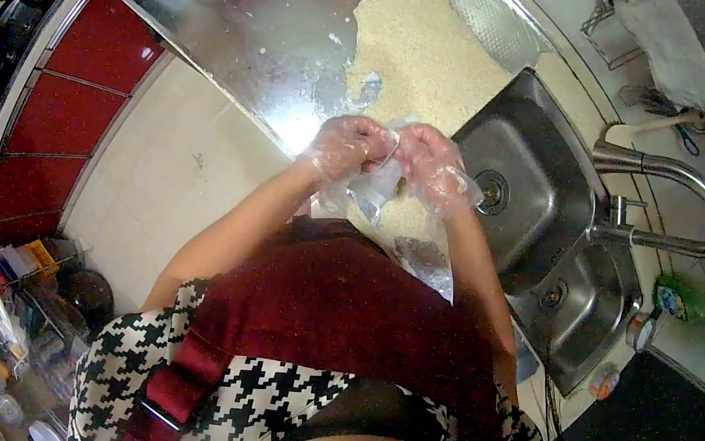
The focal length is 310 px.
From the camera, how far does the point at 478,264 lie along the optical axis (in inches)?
13.11

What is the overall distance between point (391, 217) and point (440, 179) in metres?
0.200

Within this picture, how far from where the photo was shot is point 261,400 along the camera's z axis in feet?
0.513

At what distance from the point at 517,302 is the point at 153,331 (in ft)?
2.127

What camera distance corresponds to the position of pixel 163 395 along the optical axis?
0.431 ft

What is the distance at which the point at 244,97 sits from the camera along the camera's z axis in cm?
49.7

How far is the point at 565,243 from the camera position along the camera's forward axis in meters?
0.716

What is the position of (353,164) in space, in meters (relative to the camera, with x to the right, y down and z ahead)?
(0.002, -0.061, 0.335)

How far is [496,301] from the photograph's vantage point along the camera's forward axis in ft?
1.097

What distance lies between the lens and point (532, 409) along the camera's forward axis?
566mm

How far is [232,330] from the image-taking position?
182 mm

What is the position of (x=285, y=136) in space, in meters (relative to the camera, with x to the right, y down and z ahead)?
(-0.112, -0.145, 0.506)

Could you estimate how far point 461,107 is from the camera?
50.0 centimetres

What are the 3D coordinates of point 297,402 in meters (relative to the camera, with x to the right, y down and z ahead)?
(-0.032, 0.110, 0.163)
